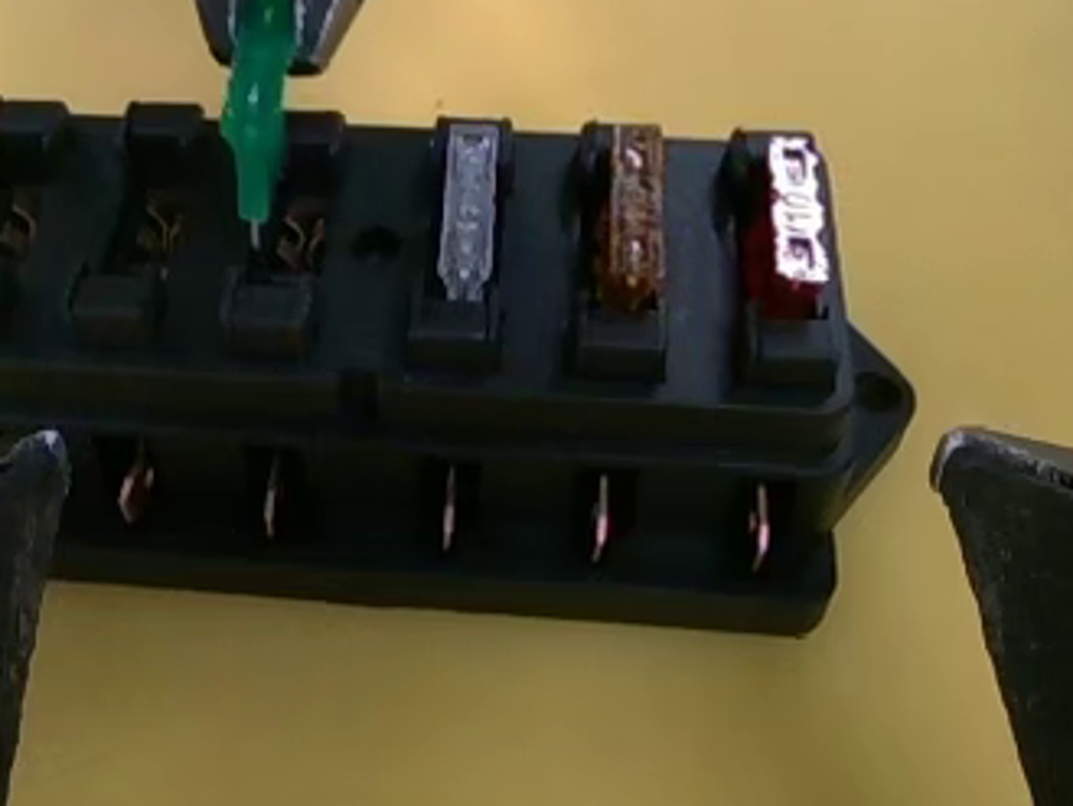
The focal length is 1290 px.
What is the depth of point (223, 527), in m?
0.139
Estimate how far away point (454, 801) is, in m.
0.125
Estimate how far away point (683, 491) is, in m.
0.128
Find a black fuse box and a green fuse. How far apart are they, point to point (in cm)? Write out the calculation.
Black fuse box: pixel (543, 406), depth: about 12.3 cm
Green fuse: pixel (252, 122), depth: about 12.6 cm
Gap across the image: about 3.9 cm
Depth gap = 12.6 - 12.3 = 0.3 cm
Straight-line distance = sqrt(gap across the image^2 + depth gap^2) = sqrt(3.9^2 + 0.3^2) = 3.9 cm
